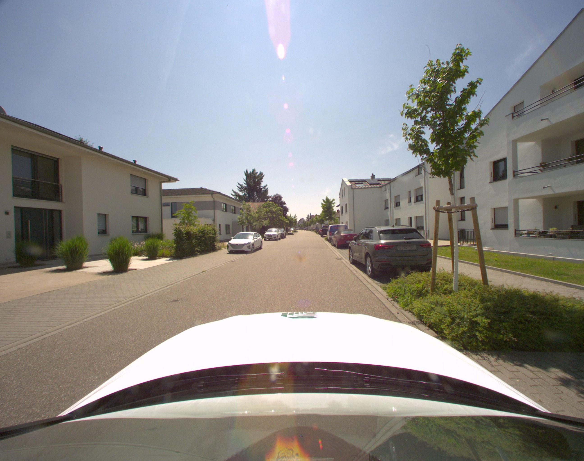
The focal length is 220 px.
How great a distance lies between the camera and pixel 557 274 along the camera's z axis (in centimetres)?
604

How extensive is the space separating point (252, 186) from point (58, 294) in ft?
212

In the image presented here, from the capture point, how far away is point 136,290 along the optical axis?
20.5 ft

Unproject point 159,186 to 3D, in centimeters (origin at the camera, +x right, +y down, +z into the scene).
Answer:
(-1116, -341, 1785)

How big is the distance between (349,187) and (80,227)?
97.1 ft

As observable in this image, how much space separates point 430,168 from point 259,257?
10411 mm

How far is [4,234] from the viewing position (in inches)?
370

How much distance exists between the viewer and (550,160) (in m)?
10.9

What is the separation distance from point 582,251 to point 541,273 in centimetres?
454

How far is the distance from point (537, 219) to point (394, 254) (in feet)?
36.1

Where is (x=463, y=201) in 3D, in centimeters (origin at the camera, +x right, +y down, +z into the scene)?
(1517, -252, 1984)

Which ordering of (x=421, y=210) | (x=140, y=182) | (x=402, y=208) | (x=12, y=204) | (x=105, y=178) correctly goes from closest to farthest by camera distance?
(x=12, y=204) → (x=105, y=178) → (x=140, y=182) → (x=421, y=210) → (x=402, y=208)

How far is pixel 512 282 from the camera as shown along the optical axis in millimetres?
5541

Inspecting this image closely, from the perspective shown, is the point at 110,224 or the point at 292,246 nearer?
the point at 110,224

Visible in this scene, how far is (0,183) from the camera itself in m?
9.33

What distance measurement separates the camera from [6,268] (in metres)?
8.73

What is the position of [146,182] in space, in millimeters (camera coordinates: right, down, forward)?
(-11319, -3501, 16547)

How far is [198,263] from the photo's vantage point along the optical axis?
11.0m

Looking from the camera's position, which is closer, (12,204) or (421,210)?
(12,204)

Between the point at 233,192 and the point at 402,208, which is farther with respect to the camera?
the point at 233,192

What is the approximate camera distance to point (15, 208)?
385 inches

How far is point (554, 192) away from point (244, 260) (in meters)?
14.2

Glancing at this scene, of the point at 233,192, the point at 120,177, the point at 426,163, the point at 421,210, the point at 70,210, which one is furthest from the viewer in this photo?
the point at 233,192
